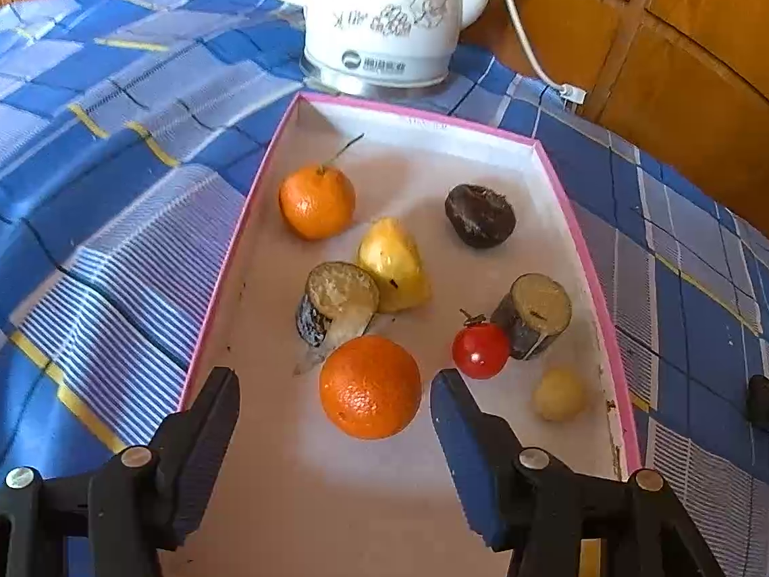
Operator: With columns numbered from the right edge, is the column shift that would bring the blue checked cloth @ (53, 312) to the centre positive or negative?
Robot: Negative
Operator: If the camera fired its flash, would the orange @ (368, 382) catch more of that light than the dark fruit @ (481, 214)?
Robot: Yes
